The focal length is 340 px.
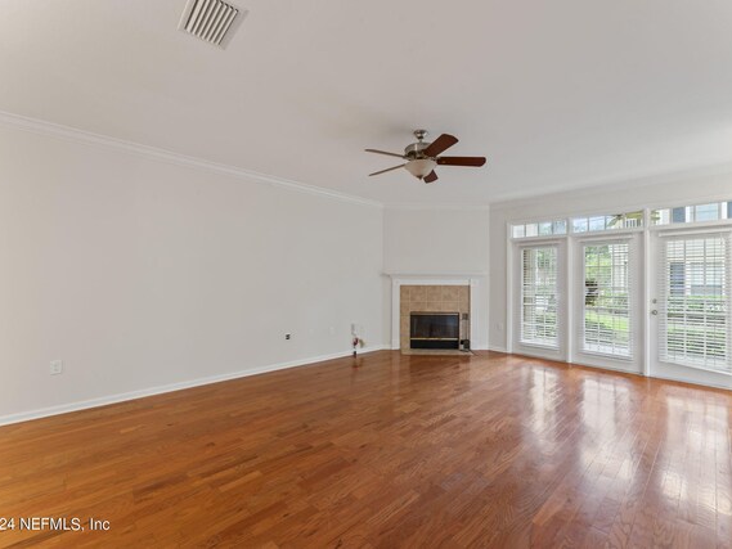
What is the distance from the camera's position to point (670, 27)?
1.81 meters

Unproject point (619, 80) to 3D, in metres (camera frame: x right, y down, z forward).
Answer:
(1.78, -1.36, 2.31)

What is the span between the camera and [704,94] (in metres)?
2.45

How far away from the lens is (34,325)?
3272 millimetres

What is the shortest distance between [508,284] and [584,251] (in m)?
1.29

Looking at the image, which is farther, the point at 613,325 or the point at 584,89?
the point at 613,325

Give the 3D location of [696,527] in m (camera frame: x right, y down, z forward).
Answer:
(1.77, 1.36, 1.75)

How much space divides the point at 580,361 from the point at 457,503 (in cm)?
417

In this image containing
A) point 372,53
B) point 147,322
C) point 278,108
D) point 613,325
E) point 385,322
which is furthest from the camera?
point 385,322

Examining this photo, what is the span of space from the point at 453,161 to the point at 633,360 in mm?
3985

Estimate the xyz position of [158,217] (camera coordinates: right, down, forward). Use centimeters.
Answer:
(-234, -64, 395)

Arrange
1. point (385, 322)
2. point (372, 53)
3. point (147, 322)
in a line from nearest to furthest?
point (372, 53), point (147, 322), point (385, 322)

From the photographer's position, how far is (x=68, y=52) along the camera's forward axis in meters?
2.22

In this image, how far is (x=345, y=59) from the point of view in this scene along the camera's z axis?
2.18 m

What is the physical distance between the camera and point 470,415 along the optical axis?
324 cm

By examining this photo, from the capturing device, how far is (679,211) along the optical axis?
14.0ft

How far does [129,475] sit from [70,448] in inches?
30.9

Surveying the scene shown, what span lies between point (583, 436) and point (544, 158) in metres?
2.93

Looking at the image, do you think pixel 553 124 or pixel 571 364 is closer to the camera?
pixel 553 124

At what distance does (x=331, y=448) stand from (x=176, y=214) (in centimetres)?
316

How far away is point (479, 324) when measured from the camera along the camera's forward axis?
6.19 metres

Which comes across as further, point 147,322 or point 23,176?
point 147,322

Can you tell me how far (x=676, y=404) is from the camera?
11.4ft
